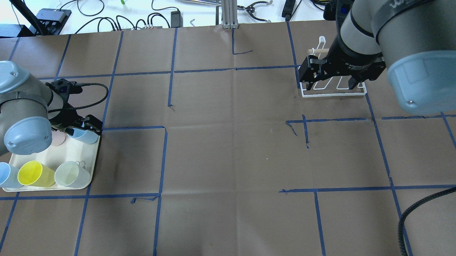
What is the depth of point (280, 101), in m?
0.913
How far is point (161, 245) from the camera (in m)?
0.735
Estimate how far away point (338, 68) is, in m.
0.428
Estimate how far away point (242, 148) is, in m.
0.845
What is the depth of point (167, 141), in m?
0.869
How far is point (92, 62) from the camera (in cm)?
103.8
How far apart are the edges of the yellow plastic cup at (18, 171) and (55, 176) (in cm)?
12.0
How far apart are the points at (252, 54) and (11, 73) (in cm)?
75.4
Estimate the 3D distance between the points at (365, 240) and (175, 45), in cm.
97.1
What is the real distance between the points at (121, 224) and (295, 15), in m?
1.140
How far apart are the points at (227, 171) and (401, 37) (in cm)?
63.6
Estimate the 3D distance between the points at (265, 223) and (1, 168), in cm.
85.9
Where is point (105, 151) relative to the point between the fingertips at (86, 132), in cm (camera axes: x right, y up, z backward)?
2.5, -6.8, -7.5
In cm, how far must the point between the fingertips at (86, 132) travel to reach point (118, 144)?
11.4
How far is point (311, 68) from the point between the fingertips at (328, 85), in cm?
11.7
